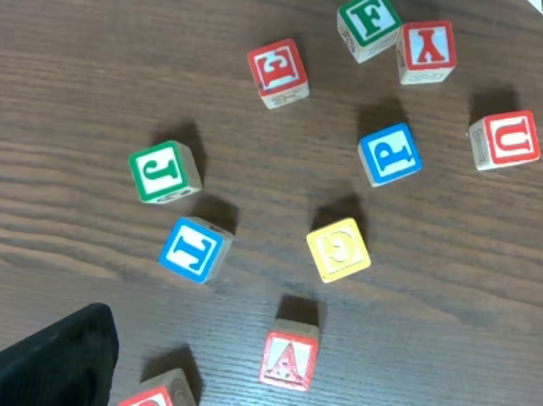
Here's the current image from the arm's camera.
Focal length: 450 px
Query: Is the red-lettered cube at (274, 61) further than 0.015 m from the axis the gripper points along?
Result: Yes
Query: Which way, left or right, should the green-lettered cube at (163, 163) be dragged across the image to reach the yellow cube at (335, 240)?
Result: Right
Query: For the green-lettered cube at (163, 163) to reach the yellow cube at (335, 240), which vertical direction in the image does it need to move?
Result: Down
